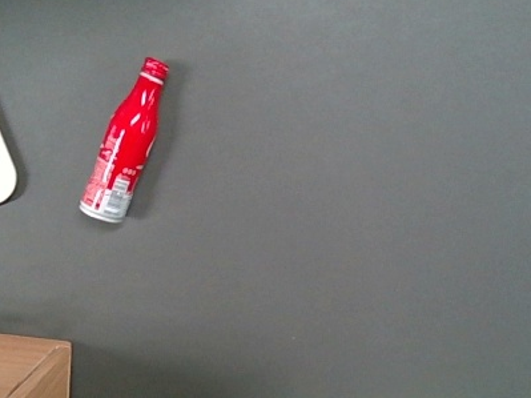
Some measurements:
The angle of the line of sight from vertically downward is 7°.
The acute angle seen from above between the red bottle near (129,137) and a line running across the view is 66°.
